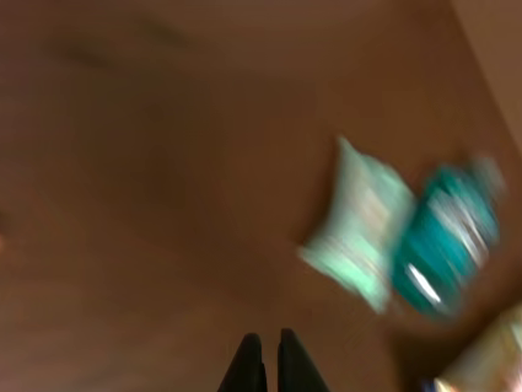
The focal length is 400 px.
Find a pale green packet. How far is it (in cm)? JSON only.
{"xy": [364, 240], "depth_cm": 34.2}
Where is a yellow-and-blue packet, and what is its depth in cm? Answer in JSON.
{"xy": [516, 368], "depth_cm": 35.8}
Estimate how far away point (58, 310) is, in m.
0.278
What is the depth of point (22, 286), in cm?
27.3
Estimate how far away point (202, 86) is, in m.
0.355
